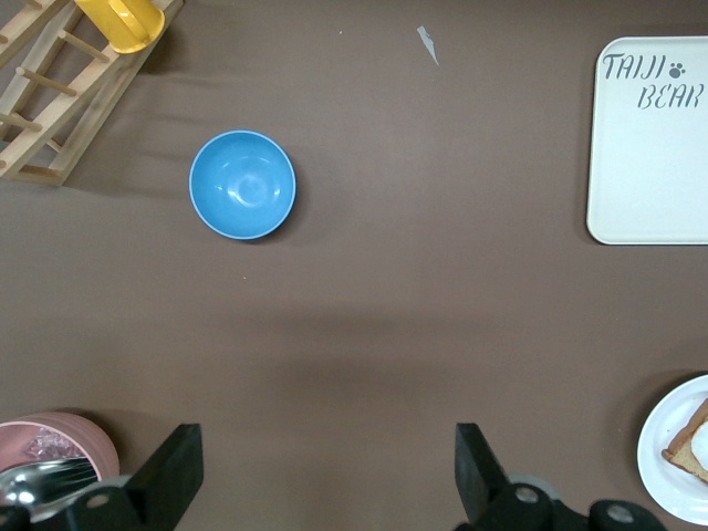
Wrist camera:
Find the depth of the round blue bowl. [centimeters] Round it. Say it as you would aloud.
Answer:
Fifty-seven centimetres
Report the depth value at the spot at x=402, y=496. [centimeters] Round it. Say it as you would aloud.
Answer:
Sixty-three centimetres
Is the spot at x=397, y=392 less than 30 centimetres out from the lens? Reply YES or NO.
Answer:
NO
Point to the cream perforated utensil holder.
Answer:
Not in this picture
